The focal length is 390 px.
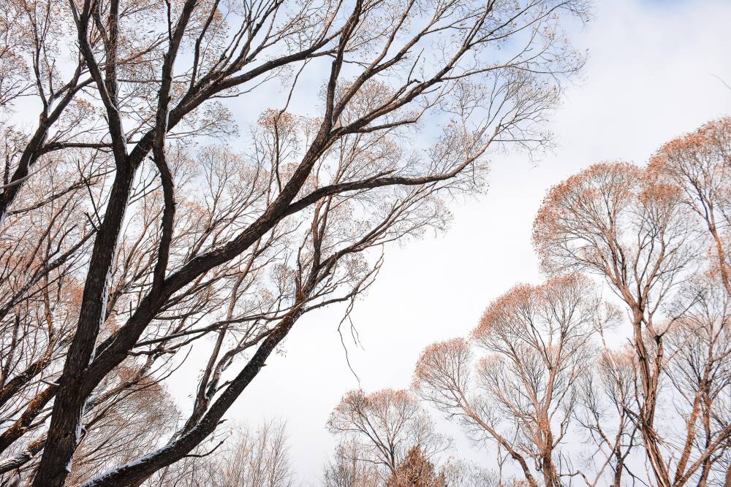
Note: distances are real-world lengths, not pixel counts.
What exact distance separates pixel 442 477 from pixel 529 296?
5.76 meters

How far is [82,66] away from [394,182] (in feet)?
9.99

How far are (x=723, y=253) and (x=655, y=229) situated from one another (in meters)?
1.25

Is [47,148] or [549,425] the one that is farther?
[549,425]

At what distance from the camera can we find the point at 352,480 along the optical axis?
644 inches

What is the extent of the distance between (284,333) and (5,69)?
140 inches

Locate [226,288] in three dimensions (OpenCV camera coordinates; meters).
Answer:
(-1.53, 0.49, 4.30)

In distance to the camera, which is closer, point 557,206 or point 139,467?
point 139,467

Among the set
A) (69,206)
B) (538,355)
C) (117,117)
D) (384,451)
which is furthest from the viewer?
(384,451)

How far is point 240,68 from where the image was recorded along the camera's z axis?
8.86 ft

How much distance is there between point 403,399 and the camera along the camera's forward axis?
54.2ft

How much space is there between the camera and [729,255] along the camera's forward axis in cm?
725

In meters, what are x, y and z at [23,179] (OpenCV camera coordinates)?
(-1.91, -0.35, 2.18)

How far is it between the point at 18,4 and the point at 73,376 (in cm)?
370

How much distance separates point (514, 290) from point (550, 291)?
1.13 meters

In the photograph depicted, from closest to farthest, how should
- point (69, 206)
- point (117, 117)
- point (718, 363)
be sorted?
point (117, 117)
point (69, 206)
point (718, 363)

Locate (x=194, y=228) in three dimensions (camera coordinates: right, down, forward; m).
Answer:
(-2.38, -0.20, 5.43)

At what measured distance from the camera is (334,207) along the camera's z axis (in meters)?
4.21

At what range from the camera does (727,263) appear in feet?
23.5

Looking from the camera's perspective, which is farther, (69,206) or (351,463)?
(351,463)

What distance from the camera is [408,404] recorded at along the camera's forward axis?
16.3 m

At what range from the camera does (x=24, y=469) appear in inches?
102

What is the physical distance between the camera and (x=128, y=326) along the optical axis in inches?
72.6
